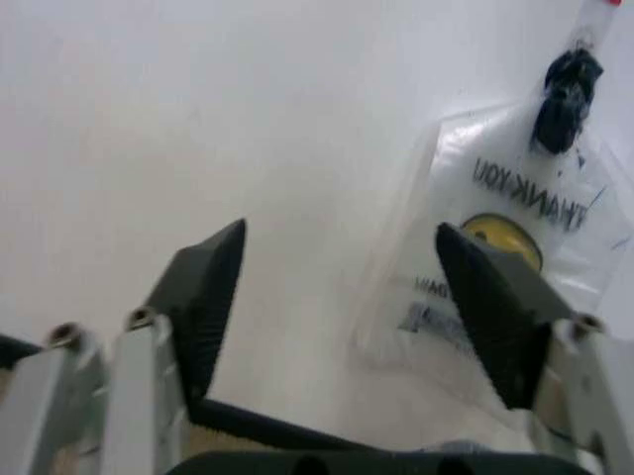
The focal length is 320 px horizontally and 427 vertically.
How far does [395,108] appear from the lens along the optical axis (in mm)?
427

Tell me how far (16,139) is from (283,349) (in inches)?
17.38

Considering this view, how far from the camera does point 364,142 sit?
0.44 m

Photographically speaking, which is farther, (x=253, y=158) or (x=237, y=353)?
(x=237, y=353)

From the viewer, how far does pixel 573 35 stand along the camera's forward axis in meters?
0.40

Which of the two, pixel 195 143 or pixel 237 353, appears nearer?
pixel 195 143

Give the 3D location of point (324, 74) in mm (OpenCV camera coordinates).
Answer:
(11, -158, 412)

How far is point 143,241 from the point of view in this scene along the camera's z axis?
481mm

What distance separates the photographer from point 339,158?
1.467 ft

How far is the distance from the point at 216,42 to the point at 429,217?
1.073 feet

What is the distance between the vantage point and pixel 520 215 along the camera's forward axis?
45.6cm

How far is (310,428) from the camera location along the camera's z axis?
617 mm

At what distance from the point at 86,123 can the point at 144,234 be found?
0.13 metres

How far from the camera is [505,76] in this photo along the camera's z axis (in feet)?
1.37

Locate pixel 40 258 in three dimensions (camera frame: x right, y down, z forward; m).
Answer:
(-0.421, 0.022, 0.487)

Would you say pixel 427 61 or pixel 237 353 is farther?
pixel 237 353

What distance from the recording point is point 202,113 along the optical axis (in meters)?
0.42

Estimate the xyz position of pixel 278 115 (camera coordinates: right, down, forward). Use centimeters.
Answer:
(-4.9, -12.4, 42.6)

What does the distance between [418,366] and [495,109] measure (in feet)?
1.08

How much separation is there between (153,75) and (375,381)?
0.50 meters

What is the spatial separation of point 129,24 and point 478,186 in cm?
47.8
